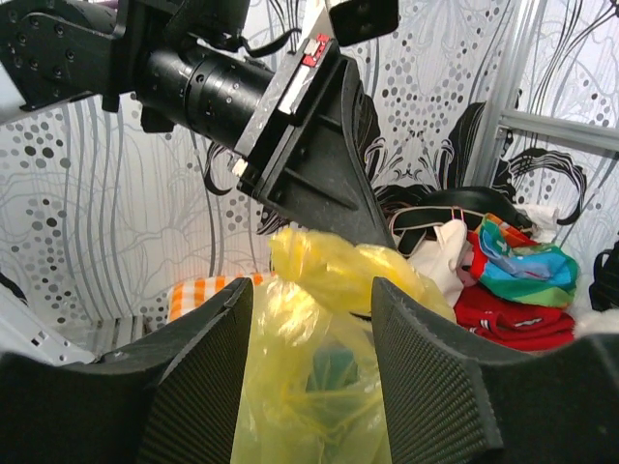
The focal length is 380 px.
**Question:** the depth at the surface at (44, 252) in mm?
**Answer:** approx. 638 mm

**Question:** What's the depth of the surface at (386, 287) in this frame in mm?
**Answer:** approx. 126 mm

**Question:** I need to know which is nearer the camera, the surface at (133, 57) or the surface at (479, 205).
**Answer:** the surface at (133, 57)

**Question:** Is the surface at (569, 431) nearer to the camera than the surface at (235, 267), or the other way round?
**Answer:** the surface at (569, 431)

**Question:** Estimate the distance from the camera to the surface at (88, 69). [mm]
**Answer:** approx. 222 mm

